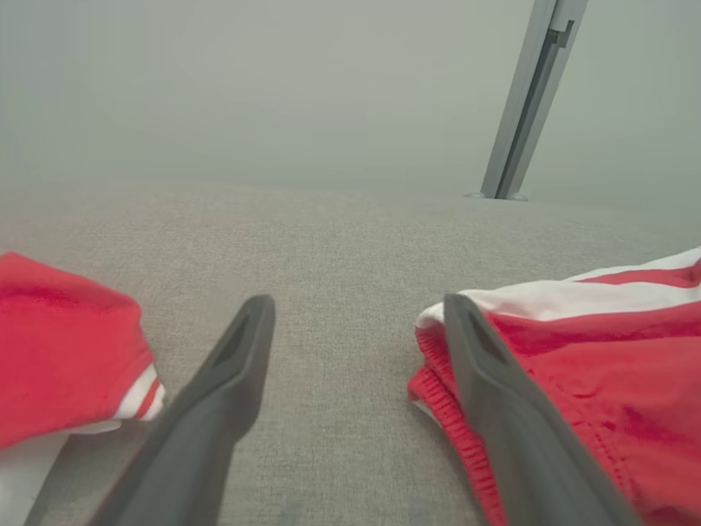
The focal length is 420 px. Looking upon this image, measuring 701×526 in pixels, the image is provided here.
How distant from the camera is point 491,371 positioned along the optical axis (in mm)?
79

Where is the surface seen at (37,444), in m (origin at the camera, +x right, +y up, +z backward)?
(-0.110, -0.064, -0.148)

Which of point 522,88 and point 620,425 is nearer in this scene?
point 620,425

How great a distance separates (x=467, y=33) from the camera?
1.891ft

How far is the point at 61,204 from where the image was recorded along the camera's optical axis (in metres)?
0.35

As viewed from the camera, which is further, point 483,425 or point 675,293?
point 675,293

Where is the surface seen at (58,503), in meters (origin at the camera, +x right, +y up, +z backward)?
(-0.108, -0.089, -0.154)

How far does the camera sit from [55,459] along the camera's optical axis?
16.6 cm

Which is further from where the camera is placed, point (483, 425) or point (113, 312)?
point (113, 312)

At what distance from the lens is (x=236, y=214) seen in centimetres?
34.5

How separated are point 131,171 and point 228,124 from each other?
0.17 m

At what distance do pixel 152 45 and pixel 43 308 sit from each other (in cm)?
53.0

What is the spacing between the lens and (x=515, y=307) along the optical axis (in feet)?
0.66

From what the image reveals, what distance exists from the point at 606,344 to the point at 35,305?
0.24 metres

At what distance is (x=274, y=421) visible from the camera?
0.19 m

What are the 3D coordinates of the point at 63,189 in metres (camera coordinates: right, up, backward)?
(-0.247, 0.064, -0.374)

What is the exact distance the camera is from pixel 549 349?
19.0 centimetres

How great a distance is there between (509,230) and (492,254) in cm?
5.2

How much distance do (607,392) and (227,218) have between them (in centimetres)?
27.8

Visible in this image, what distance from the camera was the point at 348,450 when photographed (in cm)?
17.8

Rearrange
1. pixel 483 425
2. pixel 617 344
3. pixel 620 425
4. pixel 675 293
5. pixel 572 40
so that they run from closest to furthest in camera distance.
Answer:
pixel 483 425
pixel 620 425
pixel 617 344
pixel 675 293
pixel 572 40

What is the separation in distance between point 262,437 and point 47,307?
10.1 centimetres

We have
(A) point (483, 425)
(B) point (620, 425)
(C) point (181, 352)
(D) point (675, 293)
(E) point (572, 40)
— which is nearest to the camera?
(A) point (483, 425)
